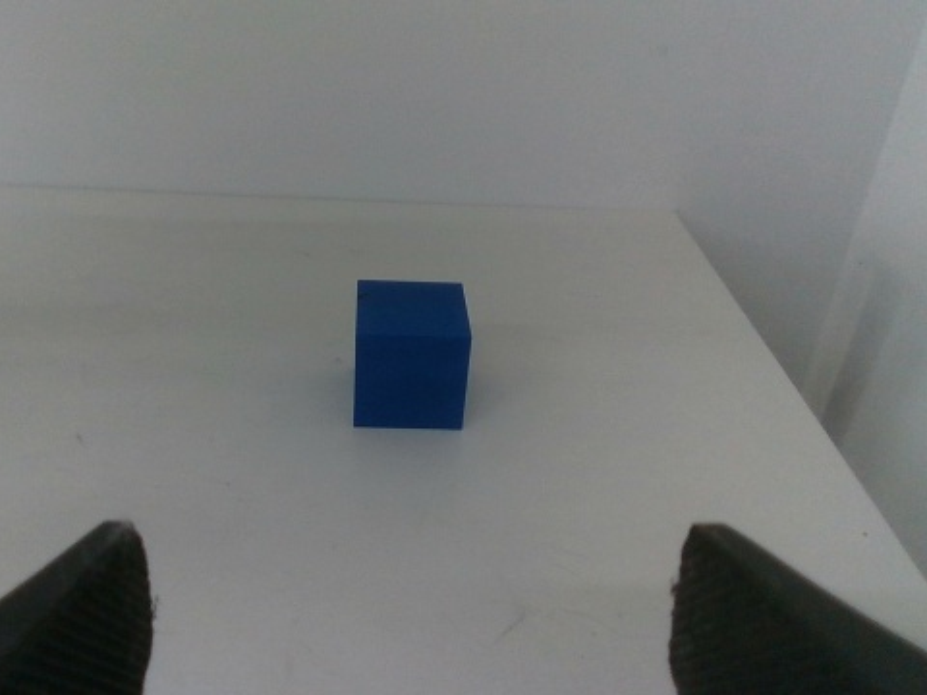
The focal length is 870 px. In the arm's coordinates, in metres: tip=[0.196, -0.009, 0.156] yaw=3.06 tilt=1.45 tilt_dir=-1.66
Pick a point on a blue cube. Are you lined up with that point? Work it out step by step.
Blue cube: at (412, 356)
Going straight down, the gripper lands: below the image
Gap right in the image ≈ 0.015 m
Gap up in the image ≈ 0.247 m
Image right, in the arm's axes = (cos(yaw), sin(yaw)) = (cos(3.06), sin(3.06)) = (-0.997, 0.082)
Image up, in the arm's axes = (-sin(yaw), cos(yaw)) = (-0.082, -0.997)
Move = gap right × image right + gap up × image up = 0.015 × (-0.997, 0.082) + 0.247 × (-0.082, -0.997) = (-0.035, -0.245) m
Goal = tip + move = (0.196, -0.009) + (-0.035, -0.245) = (0.161, -0.254) m
Length of the move = √((-0.035)² + (-0.245)²) = 0.247 m
Lined up (within 0.02 m)? 0.247 ≥ 0.02, so no
